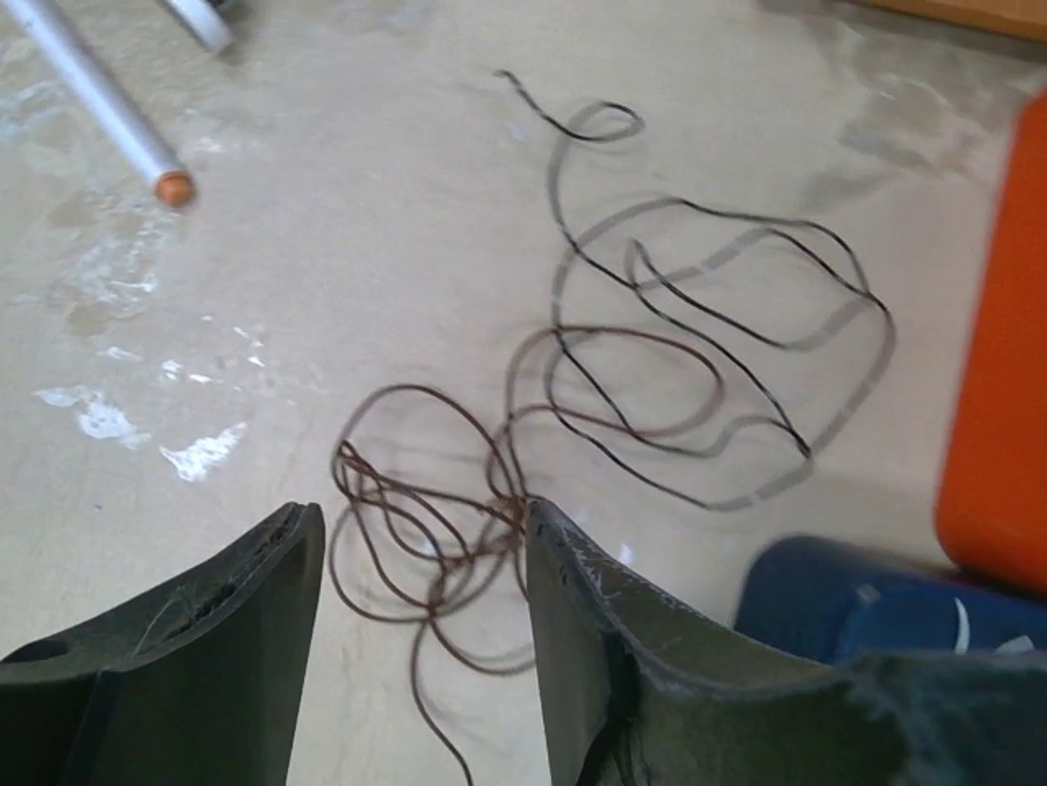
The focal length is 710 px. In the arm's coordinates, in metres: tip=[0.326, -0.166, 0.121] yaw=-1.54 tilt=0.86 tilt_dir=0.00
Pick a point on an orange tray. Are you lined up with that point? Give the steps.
Orange tray: at (1038, 514)
Where the gripper would land if lowered vertically: (423, 476)
Gap right in the image ≈ 0.189 m
Gap up in the image ≈ -0.008 m
Image right, in the arm's axes = (cos(yaw), sin(yaw)) = (cos(-1.54), sin(-1.54)) = (0.031, -1.000)
Image up, in the arm's axes = (-sin(yaw), cos(yaw)) = (1.000, 0.031)
Move = gap right × image right + gap up × image up = 0.189 × (0.031, -1.000) + (-0.008) × (1.000, 0.031) = (-0.002, -0.189) m
Target = tip + move = (0.326, -0.166) + (-0.002, -0.189) = (0.324, -0.355) m
Length of the move = √((-0.002)² + (-0.189)²) = 0.189 m
Lined up (within 0.02 m)? 0.189 ≥ 0.02, so no
